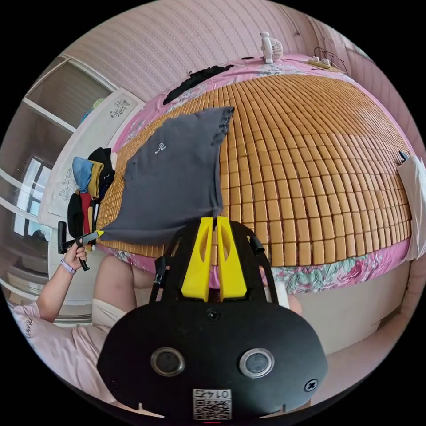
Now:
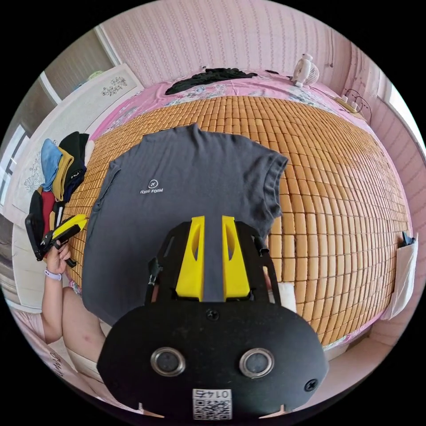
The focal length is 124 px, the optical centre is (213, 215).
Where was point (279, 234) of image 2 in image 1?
[235, 158]
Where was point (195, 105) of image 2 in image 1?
[185, 107]
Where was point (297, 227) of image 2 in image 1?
[248, 151]
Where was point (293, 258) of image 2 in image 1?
[247, 169]
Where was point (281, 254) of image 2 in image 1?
[237, 168]
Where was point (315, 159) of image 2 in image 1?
[269, 109]
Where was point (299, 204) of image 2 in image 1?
[250, 137]
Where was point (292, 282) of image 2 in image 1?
[249, 184]
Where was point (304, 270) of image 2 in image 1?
[258, 175]
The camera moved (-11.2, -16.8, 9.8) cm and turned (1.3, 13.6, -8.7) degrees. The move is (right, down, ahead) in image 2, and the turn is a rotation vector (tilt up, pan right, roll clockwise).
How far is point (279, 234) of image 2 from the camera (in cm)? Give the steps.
Match in image 1: (235, 158)
Lens distortion: too large to triangulate
Depth by eye ~ 20.3 cm
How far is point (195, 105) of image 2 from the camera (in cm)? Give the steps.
Match in image 1: (185, 107)
Lens distortion: too large to triangulate
Depth by eye ~ 42.6 cm
